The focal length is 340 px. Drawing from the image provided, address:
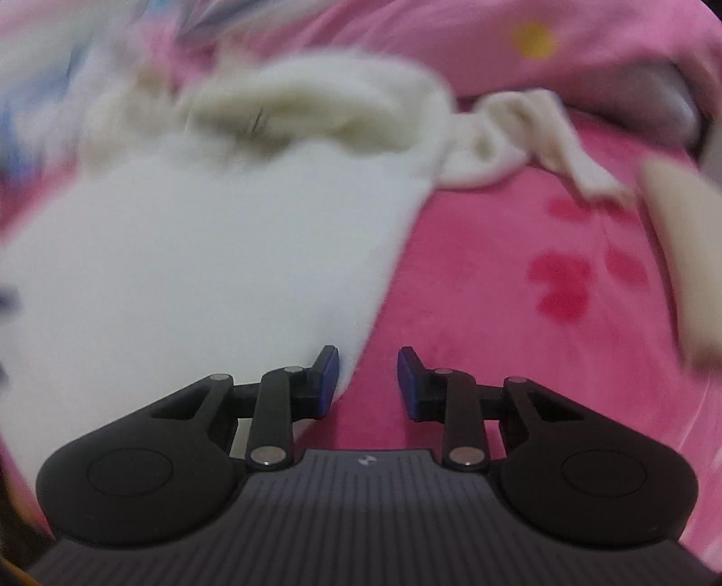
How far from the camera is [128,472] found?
1.69 inches

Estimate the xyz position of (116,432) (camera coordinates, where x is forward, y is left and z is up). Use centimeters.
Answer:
(5.1, 5.3, -3.2)

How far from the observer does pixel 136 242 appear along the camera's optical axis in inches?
8.10

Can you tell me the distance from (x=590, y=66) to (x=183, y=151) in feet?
1.60

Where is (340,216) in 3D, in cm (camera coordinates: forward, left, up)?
(21.0, 1.7, 4.2)

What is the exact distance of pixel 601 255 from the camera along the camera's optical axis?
209 millimetres

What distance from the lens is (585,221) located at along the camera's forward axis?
23.4 cm

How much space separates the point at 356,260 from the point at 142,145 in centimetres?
32.5

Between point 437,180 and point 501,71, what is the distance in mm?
202

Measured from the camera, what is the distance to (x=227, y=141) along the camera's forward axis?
11.34 inches

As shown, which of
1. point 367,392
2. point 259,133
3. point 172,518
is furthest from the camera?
point 259,133

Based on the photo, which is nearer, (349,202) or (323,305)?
(323,305)

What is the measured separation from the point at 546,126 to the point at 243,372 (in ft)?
1.01

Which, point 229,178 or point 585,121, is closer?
point 229,178

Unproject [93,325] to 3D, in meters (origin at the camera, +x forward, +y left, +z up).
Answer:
(0.159, 0.173, -0.027)

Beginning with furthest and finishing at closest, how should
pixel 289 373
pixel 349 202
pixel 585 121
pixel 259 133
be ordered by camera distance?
pixel 585 121 > pixel 259 133 > pixel 349 202 > pixel 289 373

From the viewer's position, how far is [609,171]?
0.924 ft

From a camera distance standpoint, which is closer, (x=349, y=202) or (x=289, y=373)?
(x=289, y=373)

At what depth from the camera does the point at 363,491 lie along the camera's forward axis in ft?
0.16

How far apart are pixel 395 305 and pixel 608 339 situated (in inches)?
5.17

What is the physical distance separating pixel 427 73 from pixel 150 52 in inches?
16.87

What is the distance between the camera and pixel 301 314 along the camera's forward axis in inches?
6.35

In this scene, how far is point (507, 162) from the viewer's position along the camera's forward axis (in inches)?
10.07
